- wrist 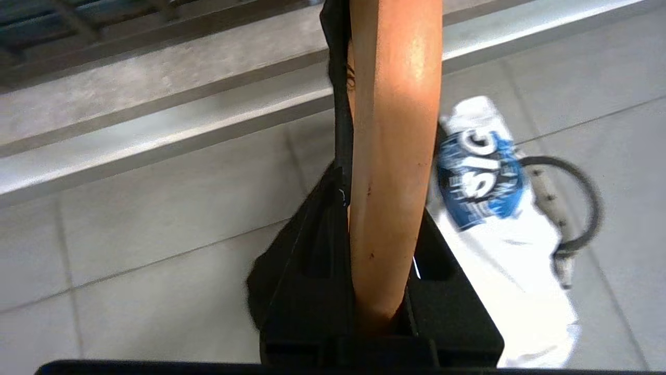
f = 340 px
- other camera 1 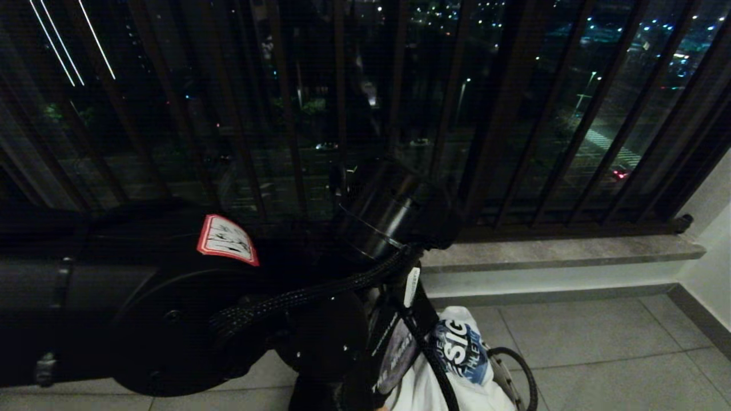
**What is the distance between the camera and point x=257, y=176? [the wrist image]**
34.7 inches.

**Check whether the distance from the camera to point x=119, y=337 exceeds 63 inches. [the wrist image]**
No.

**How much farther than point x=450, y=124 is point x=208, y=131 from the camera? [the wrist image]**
12.5 inches.

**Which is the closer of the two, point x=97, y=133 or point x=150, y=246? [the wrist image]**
Point x=97, y=133.

